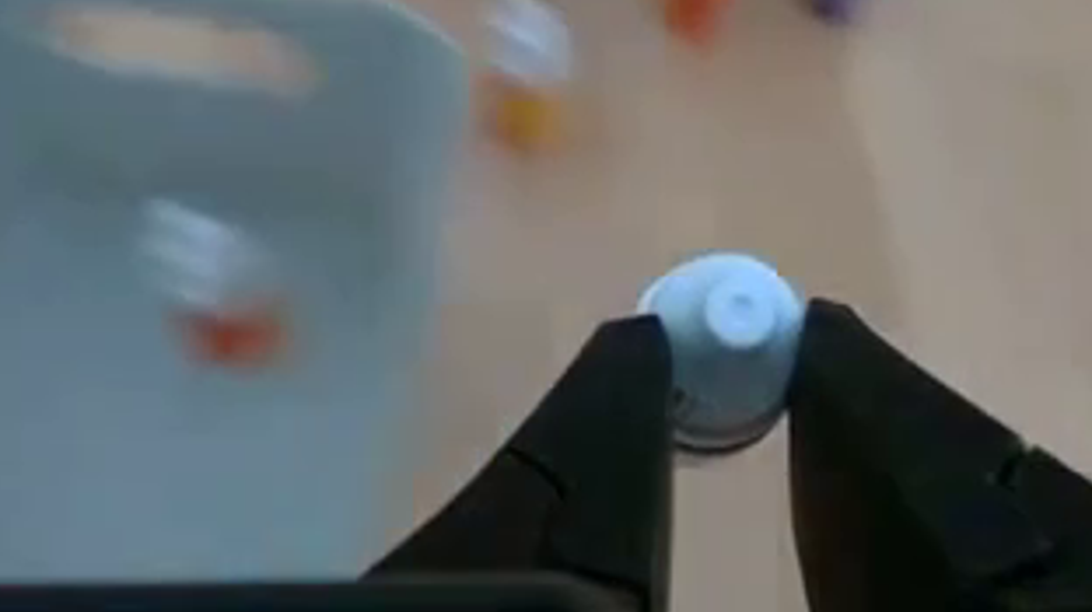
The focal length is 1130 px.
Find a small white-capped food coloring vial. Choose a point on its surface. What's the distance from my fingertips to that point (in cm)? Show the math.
Where the fingertips would meet: at (723, 355), depth ≈ 10.9 cm
Small white-capped food coloring vial: at (719, 344), depth ≈ 9.6 cm
Forward = object depth - fingertip depth = 9.6 - 10.9 = -1.3 cm
Right of the fingertips ≈ -0.2 cm
Down from the fingertips ≈ -0.3 cm
Distance = √(forward² + right² + down²) = √((-1.3)² + (-0.2)² + (-0.3)²) = 1.3 cm
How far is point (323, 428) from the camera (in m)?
0.262
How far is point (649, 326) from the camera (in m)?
0.098
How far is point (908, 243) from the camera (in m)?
0.318
